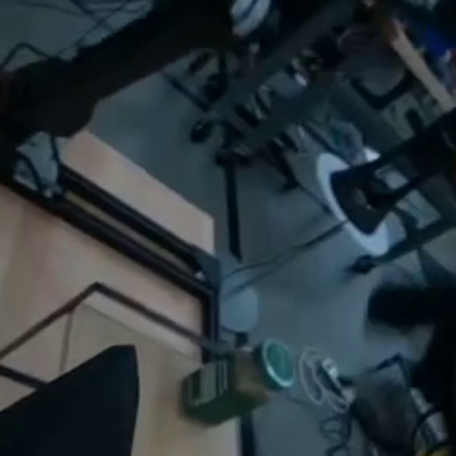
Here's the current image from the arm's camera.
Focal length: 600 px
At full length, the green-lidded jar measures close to eleven centimetres.
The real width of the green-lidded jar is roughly five centimetres.
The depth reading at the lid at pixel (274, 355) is fifty-one centimetres.
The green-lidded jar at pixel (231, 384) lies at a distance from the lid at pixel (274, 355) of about four centimetres.
